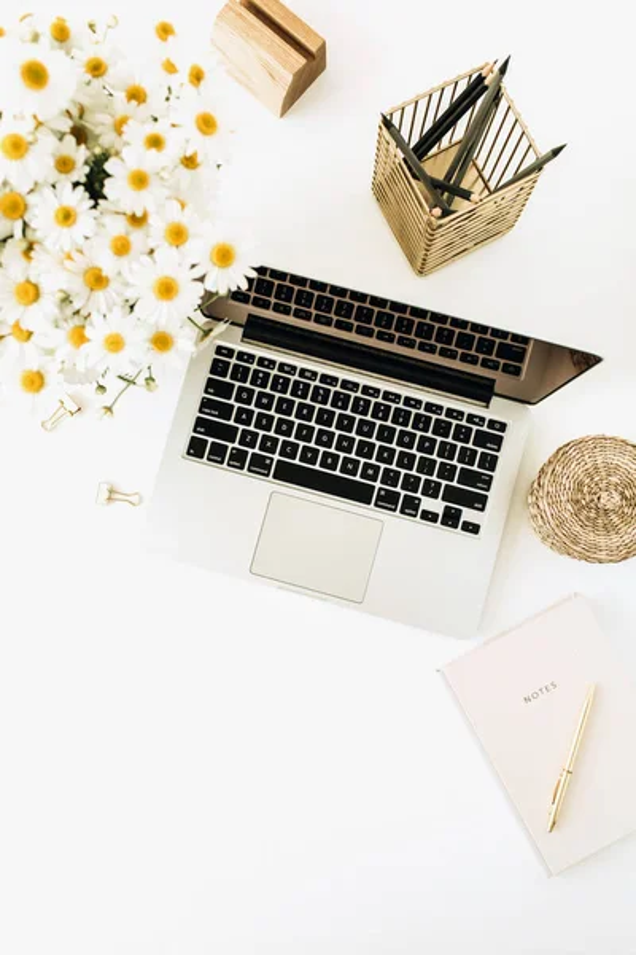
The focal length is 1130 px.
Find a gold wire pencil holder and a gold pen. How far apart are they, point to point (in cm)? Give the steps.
Gold wire pencil holder: pixel (477, 179), depth ~ 93.1 cm
Gold pen: pixel (570, 761), depth ~ 100.2 cm
Difference in the image plane ~ 50.6 cm
Depth difference = 100.2 - 93.1 = 7.1 cm
Total distance = sqrt(difference in the image plane**2 + depth difference**2) = sqrt(50.6**2 + 7.1**2) = 51.1 cm
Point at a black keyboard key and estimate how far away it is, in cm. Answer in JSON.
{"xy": [323, 483], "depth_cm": 98.7}
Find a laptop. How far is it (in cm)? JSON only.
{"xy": [352, 449], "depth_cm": 98.1}
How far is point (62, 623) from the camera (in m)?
1.034
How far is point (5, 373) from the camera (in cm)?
76.6
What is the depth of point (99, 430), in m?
1.030
